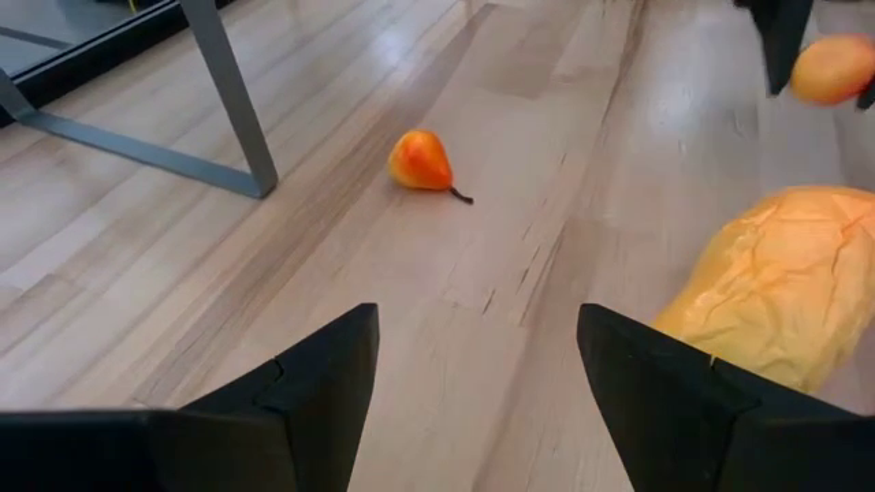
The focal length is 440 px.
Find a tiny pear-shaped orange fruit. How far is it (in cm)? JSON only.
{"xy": [420, 170], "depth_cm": 23.6}
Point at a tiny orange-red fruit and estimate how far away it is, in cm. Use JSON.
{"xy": [834, 69], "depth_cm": 19.4}
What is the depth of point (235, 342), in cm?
19.2
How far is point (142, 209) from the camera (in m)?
0.250
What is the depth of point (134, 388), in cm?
18.0
